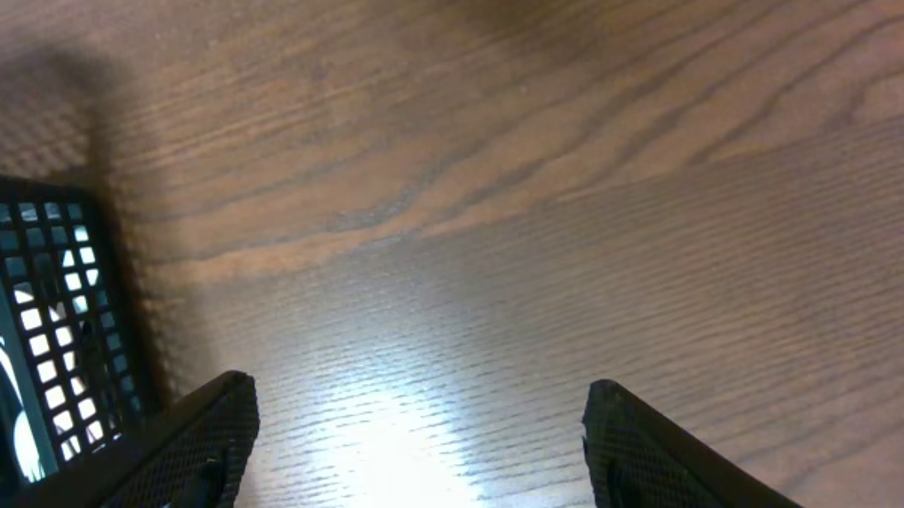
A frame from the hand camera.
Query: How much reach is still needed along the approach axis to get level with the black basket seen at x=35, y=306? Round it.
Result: 11 cm
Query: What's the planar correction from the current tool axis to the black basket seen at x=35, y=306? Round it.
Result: left by 17 cm, then down by 5 cm
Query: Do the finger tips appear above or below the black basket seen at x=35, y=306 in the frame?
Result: below
